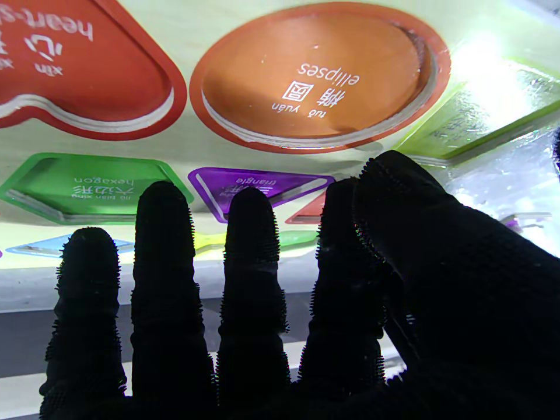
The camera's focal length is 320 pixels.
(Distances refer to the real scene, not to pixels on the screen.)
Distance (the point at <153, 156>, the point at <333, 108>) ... 0.055 meters
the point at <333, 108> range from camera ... 0.088 meters
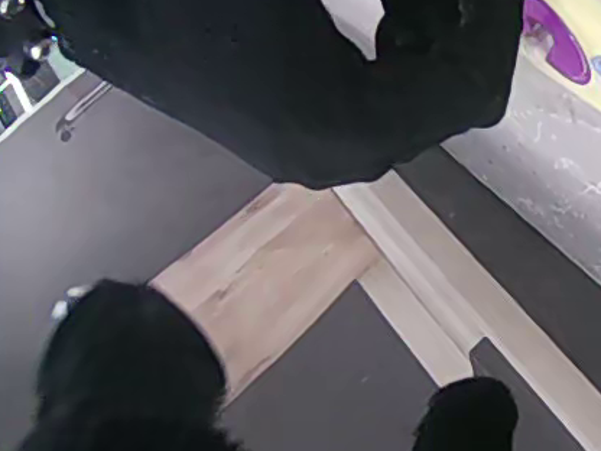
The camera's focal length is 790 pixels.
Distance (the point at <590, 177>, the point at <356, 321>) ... 0.426 meters
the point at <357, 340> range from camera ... 0.734 meters
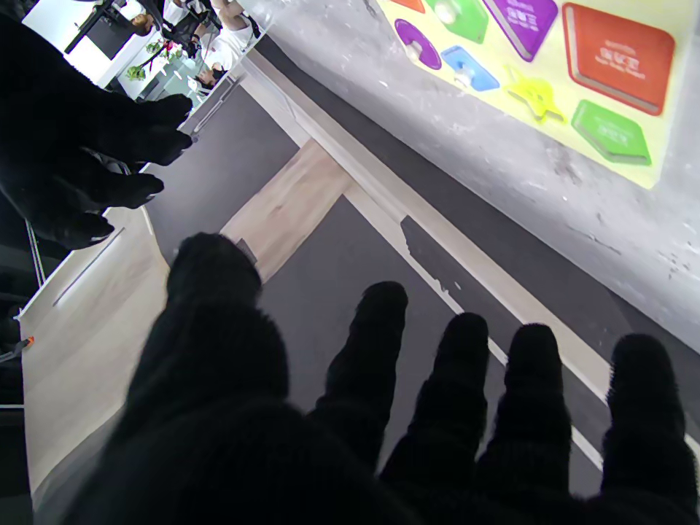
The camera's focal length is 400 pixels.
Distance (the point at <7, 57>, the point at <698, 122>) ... 0.362 meters
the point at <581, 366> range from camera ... 0.481 meters
